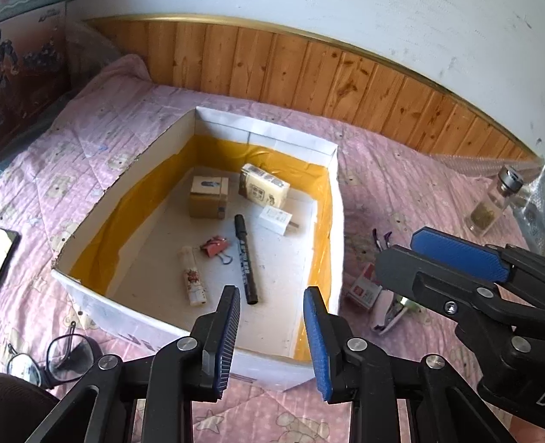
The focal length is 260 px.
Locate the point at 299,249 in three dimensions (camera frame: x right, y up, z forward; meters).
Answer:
(0.038, -0.039, 0.371)

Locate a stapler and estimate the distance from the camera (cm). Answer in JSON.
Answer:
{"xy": [391, 314], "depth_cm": 30.6}

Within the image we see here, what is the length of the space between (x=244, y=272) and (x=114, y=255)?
0.509 ft

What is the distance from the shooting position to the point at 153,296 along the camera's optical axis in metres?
0.28

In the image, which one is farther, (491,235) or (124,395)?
(491,235)

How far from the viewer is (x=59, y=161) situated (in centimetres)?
38.7

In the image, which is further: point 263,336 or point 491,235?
point 491,235

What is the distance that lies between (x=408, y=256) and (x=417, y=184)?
23.01 inches

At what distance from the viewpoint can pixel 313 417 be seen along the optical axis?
0.22 m

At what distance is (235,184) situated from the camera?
43.5 centimetres

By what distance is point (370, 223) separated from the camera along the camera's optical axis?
444mm

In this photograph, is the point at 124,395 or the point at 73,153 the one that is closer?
the point at 124,395

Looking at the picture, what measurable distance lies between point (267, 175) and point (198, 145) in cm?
12.5

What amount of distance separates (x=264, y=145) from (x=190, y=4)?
519 mm

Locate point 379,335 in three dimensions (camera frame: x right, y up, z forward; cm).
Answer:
(14.0, -14.7, 30.3)

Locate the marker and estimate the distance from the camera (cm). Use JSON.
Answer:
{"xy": [245, 259], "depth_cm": 32.6}

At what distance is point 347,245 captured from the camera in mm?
398

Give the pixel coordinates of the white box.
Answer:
(335, 215)

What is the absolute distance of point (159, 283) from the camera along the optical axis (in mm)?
292

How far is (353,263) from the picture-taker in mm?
376
